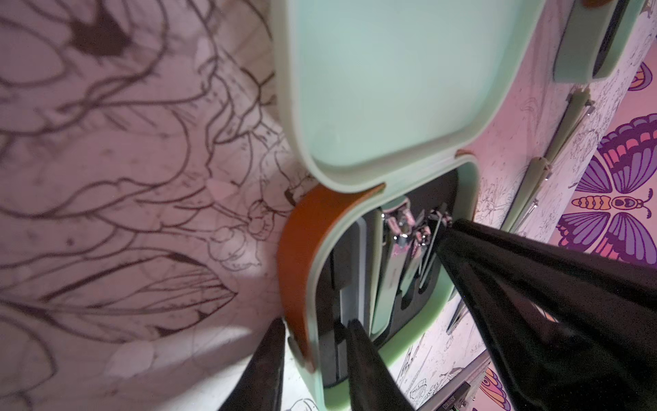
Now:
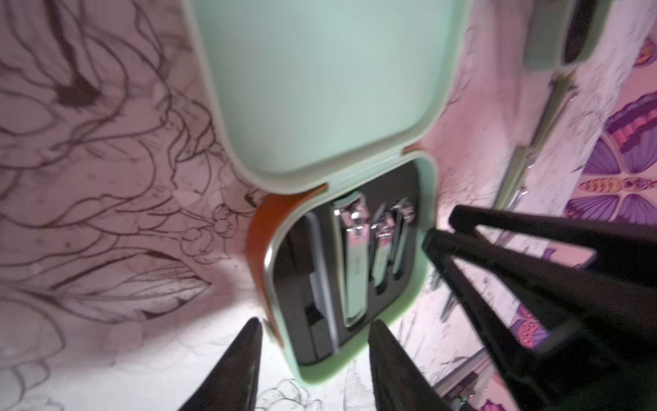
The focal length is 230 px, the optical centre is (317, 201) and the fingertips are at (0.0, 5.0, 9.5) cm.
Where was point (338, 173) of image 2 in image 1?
[396, 173]
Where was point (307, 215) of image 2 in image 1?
[359, 219]
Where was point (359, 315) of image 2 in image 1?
[381, 331]
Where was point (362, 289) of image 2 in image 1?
[390, 304]
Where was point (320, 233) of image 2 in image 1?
[365, 239]
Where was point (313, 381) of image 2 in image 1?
[333, 406]
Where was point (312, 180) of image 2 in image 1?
[370, 178]
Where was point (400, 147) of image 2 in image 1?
[454, 148]
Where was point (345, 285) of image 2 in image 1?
[376, 298]
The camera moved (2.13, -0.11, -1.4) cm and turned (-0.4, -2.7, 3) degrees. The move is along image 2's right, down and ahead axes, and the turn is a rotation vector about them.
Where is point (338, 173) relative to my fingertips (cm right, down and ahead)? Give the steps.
In image 1: (396, 173)
Lens distortion: small
Without the rotation = (396, 173) rotated by (0.4, 2.7, -3) degrees = (407, 166)
Parallax in x = 407 − 338 = 69 px
Pixels from centre = 407 − 317 = 90 px
Depth = (focal length × move right − pixels from centre × move ahead) ÷ parallax = (230 × 2.13 − 90 × (-1.4)) ÷ 69 = (489.9 − (-126)) ÷ 69 = 615.9 ÷ 69 = 8.9 cm
Right of the camera = (x − centre x) × depth ÷ focal length = (338 − 317) × 8.9 ÷ 230 = 0.8 cm
Down from the camera = (y − centre y) × depth ÷ focal length = (173 − 201) × 8.9 ÷ 230 = -1.1 cm
From the fingertips = (right, down, depth) − fingertips = (0.8, -1.1, 8.9) − (0.0, 5.0, 9.5) = (0.8, -6.1, -0.6) cm
Between the fingers? no
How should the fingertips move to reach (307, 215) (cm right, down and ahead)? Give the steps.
In image 1: (359, 219)
Lens distortion: small
Without the rotation = (359, 219) rotated by (0.4, 2.7, -3) degrees = (371, 215)
Parallax in x = 371 − 307 = 64 px
Pixels from centre = 371 − 317 = 54 px
Depth = (focal length × move right − pixels from centre × move ahead) ÷ parallax = (230 × 2.13 − 54 × (-1.4)) ÷ 64 = (489.9 − (-75.6)) ÷ 64 = 565.5 ÷ 64 = 8.8 cm
Right of the camera = (x − centre x) × depth ÷ focal length = (307 − 317) × 8.8 ÷ 230 = -0.4 cm
Down from the camera = (y − centre y) × depth ÷ focal length = (215 − 201) × 8.8 ÷ 230 = 0.5 cm
From the fingertips = (right, down, depth) − fingertips = (-0.4, 0.5, 8.8) − (0.0, 5.0, 9.5) = (-0.4, -4.5, -0.7) cm
Between the fingers? no
